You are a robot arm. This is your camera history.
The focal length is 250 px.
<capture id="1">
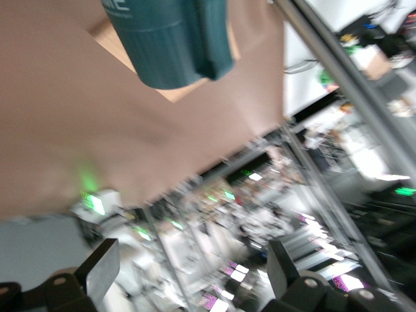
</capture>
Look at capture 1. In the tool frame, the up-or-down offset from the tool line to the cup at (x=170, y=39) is 14.5 centimetres up.
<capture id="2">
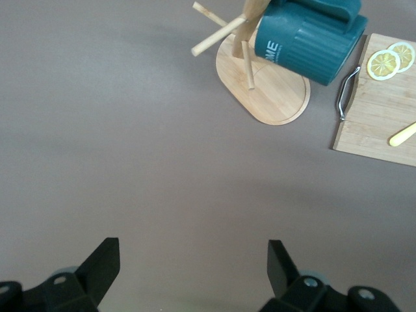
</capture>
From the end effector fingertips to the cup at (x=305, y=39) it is 23.8 centimetres.
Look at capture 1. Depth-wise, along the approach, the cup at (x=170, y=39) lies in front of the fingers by 2.5 centimetres.
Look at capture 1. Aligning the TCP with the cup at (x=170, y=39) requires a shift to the left.
